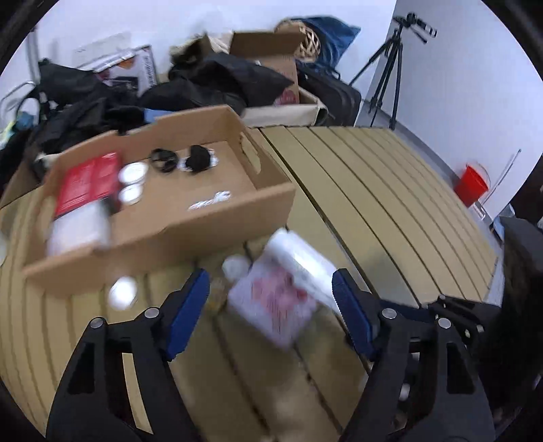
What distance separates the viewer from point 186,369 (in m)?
0.140

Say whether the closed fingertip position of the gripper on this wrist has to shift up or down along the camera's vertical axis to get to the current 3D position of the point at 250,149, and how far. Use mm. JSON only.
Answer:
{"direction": "up", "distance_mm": 123}

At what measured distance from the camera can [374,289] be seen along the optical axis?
0.717 ft

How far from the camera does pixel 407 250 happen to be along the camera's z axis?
0.263 metres

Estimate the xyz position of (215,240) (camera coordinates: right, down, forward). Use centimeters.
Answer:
(-5.3, 2.3, 19.8)

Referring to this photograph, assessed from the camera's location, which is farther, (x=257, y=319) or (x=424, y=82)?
(x=424, y=82)

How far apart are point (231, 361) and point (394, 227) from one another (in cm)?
29.1

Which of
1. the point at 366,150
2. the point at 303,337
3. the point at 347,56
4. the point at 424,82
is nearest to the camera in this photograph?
the point at 303,337

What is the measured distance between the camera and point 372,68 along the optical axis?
0.888 metres

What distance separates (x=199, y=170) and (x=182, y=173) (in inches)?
1.08

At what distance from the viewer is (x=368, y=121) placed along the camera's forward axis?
1223 millimetres

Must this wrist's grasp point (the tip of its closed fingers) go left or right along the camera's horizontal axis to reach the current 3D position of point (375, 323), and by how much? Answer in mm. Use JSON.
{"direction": "right", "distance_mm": 41}

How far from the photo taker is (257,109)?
40.0 centimetres

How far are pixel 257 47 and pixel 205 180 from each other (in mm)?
390

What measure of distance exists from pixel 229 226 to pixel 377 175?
31.7 cm

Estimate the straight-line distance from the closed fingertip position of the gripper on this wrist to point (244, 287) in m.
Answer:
0.059

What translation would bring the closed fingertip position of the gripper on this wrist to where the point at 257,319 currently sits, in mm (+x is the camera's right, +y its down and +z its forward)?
(-10, 53, 34)

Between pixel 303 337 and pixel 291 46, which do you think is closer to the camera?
pixel 303 337

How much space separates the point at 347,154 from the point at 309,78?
0.325 metres

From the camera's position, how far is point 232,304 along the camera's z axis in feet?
0.546

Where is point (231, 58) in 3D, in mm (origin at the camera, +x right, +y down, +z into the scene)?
(-71, -295, 306)

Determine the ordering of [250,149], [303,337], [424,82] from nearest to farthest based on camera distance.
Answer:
1. [303,337]
2. [250,149]
3. [424,82]

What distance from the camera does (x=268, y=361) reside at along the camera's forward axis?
159 millimetres

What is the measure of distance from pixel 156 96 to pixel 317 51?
630 millimetres

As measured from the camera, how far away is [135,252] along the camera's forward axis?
153mm

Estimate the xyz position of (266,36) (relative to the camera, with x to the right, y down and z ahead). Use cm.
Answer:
(-0.7, -42.4, 35.6)

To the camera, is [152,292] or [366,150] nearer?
[152,292]
